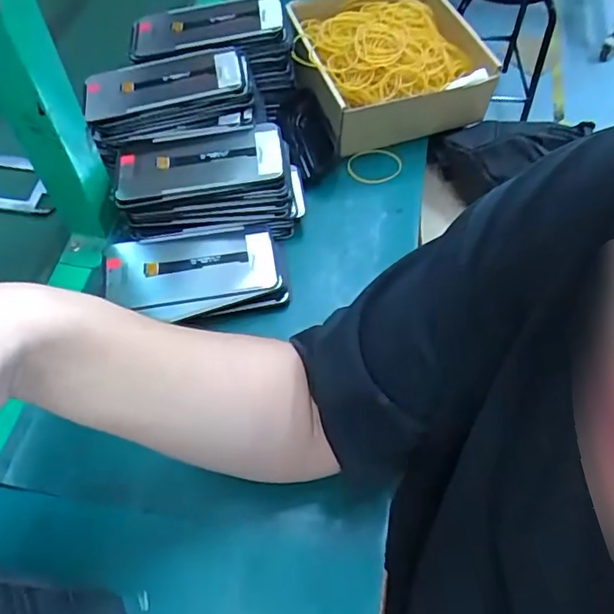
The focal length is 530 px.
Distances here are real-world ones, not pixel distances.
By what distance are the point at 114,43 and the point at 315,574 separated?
107.4 cm

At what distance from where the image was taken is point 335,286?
51.5cm

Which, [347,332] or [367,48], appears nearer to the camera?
[347,332]

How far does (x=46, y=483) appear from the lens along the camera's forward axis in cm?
41.6

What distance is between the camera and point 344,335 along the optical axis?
1.075 feet

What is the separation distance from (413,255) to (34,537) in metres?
0.346

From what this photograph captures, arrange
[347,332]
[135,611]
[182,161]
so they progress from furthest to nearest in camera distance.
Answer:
[182,161], [135,611], [347,332]

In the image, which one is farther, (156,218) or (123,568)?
(156,218)

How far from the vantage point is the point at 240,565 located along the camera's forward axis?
39.6 cm

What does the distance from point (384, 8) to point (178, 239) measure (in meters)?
0.377

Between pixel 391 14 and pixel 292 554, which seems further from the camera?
pixel 391 14

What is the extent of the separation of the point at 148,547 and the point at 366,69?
1.668 ft

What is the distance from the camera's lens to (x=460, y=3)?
1525mm

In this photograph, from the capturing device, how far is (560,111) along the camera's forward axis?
198.5cm

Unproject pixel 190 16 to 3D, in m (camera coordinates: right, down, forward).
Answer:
(-0.125, -0.312, 0.573)

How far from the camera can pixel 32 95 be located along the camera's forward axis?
389 millimetres

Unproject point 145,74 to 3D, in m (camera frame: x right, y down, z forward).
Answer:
(-0.161, -0.232, 0.532)

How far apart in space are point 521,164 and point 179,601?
52.6 centimetres

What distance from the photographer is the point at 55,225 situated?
55.9 cm

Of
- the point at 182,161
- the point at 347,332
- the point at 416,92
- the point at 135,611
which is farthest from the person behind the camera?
the point at 416,92

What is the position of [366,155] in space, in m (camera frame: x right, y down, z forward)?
(0.069, -0.174, 0.614)

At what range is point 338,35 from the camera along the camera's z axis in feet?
2.020

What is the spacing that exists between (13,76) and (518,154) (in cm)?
47.9
